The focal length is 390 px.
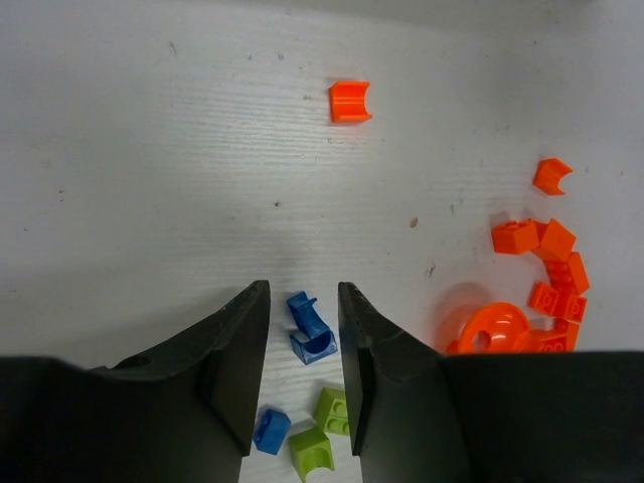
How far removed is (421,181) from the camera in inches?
7.78

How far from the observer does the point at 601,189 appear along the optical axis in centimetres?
24.6

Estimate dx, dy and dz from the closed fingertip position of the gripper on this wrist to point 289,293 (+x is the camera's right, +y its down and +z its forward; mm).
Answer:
(-10, 4, 28)

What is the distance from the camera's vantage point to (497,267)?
0.722 ft

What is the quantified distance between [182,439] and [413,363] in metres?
0.042

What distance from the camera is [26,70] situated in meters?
0.136

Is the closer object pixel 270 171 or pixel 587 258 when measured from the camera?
pixel 270 171

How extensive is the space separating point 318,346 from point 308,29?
0.138 metres

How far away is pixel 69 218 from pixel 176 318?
54 millimetres

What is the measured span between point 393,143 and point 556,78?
4.61 inches

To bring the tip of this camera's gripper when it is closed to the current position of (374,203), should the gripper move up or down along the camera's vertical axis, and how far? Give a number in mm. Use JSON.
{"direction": "up", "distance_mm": 37}

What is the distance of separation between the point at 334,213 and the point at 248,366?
92 mm

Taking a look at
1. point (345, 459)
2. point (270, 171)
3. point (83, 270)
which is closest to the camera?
point (83, 270)

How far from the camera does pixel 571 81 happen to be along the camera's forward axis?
0.230 metres

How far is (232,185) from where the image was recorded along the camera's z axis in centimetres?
16.5

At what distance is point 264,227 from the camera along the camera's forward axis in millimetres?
171

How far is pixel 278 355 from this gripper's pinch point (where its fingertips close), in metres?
0.045

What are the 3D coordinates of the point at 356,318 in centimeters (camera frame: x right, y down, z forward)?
(0.9, 1.9, 10.5)

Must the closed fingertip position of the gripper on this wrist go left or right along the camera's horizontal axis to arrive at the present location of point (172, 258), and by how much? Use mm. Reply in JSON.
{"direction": "left", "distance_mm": 55}

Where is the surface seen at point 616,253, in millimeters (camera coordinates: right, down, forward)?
(192, 4, 256)

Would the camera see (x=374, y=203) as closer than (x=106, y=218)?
No

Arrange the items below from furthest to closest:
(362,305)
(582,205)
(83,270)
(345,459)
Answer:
(582,205) → (345,459) → (83,270) → (362,305)

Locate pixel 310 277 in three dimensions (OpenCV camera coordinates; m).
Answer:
(-0.006, 0.014, 0.180)

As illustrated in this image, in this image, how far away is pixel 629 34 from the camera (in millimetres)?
245

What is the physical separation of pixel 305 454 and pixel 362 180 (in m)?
0.127

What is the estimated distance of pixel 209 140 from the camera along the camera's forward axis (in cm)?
16.0

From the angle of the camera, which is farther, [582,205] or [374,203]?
[582,205]
